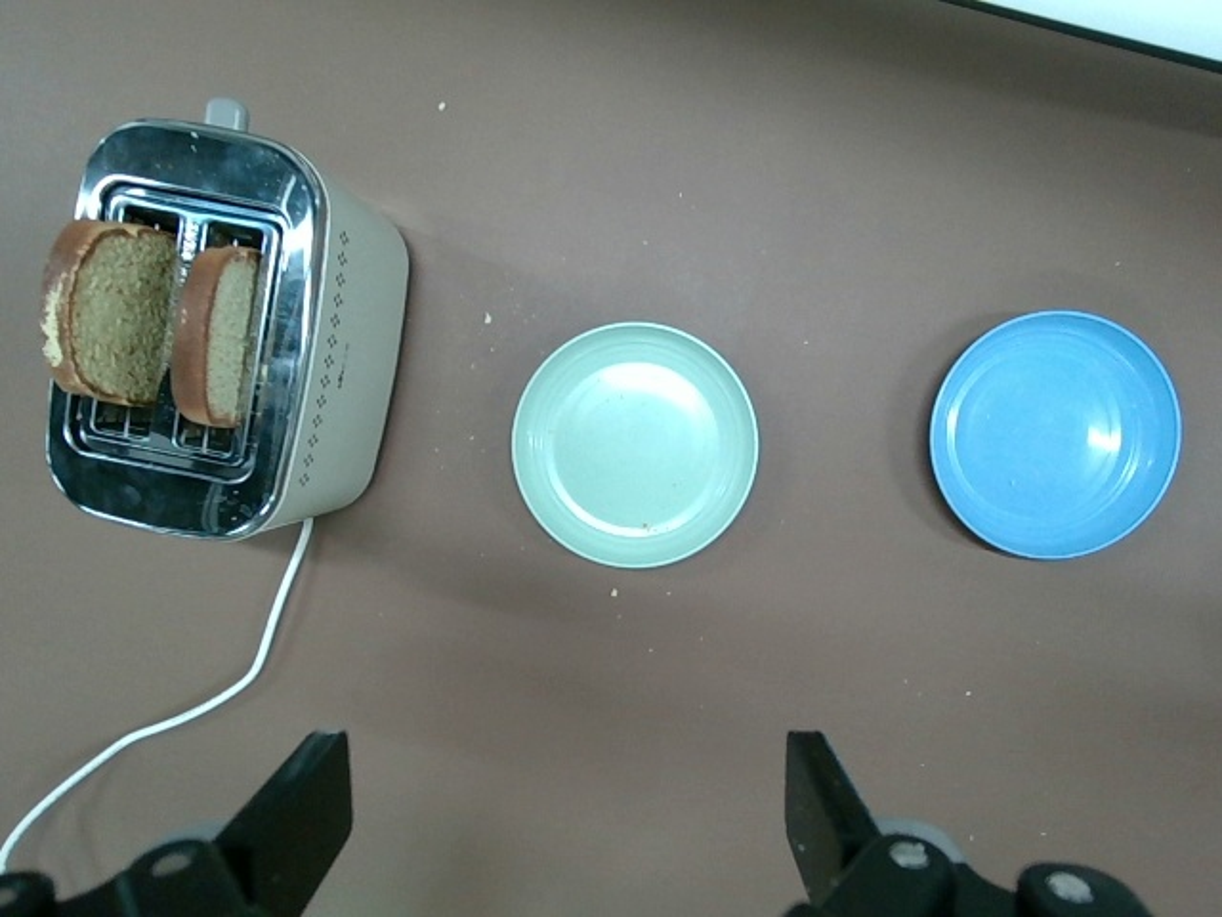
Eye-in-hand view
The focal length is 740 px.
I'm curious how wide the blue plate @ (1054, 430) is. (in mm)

Looks like 198 millimeters.

